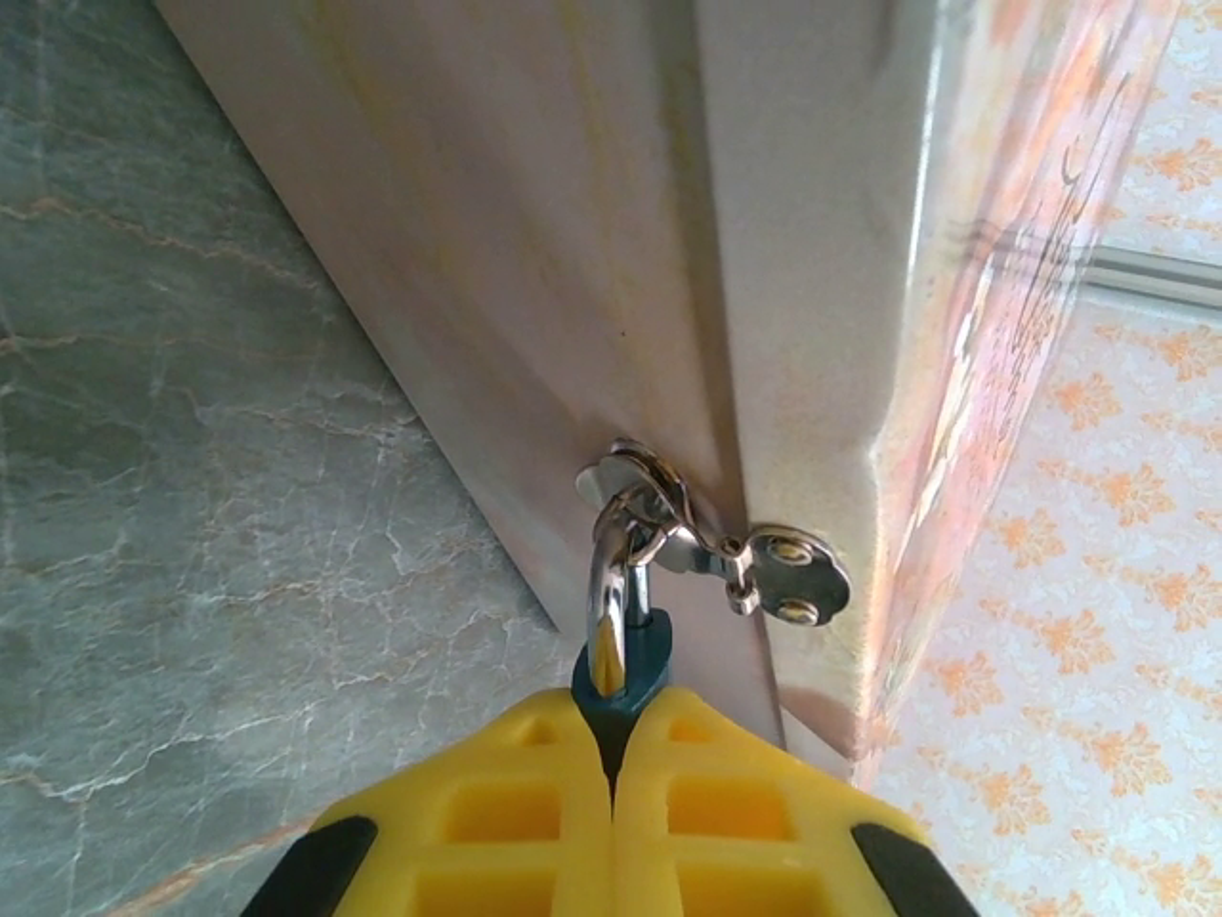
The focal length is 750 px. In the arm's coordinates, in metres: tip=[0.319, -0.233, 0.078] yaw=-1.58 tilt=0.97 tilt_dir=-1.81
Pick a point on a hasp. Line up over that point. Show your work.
Hasp: pixel (787, 572)
Where the gripper would land: (288, 538)
Error right in the picture ≈ 0.017 m
Error up in the picture ≈ 0.022 m, ignoring height (the point only appears below the landing spot because of the viewpoint)
Picture right, in the arm's axes = (cos(yaw), sin(yaw)) = (cos(-1.58), sin(-1.58)) = (-0.009, -1.000)
Picture up, in the arm's axes = (-sin(yaw), cos(yaw)) = (1.000, -0.009)
Move = error right · picture right + error up · picture up = 0.017 · (-0.009, -1.000) + 0.022 · (1.000, -0.009) = (0.022, -0.017) m
Goal = tip + move = (0.319, -0.233) + (0.022, -0.017) = (0.341, -0.250) m
Distance to move = √(0.022² + (-0.017)²) = 0.028 m
Lined up before moving (within 0.02 m)? 0.028 ≥ 0.02, so no
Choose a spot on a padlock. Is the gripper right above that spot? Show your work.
Padlock: pixel (629, 667)
Where the gripper would land: (288, 538)
Error right in the picture ≈ 0.004 m
Error up in the picture ≈ 0.010 m, ignoring height (the point only appears below the landing spot because of the viewpoint)
Picture right, in the arm's axes = (cos(yaw), sin(yaw)) = (cos(-1.58), sin(-1.58)) = (-0.009, -1.000)
Picture up, in the arm's axes = (-sin(yaw), cos(yaw)) = (1.000, -0.009)
Move = error right · picture right + error up · picture up = 0.004 · (-0.009, -1.000) + 0.010 · (1.000, -0.009) = (0.010, -0.004) m
Goal = tip + move = (0.319, -0.233) + (0.010, -0.004) = (0.329, -0.237) m
Distance to move = √(0.010² + (-0.004)²) = 0.011 m
Lined up (within 0.02 m)? 0.011 < 0.02, so yes
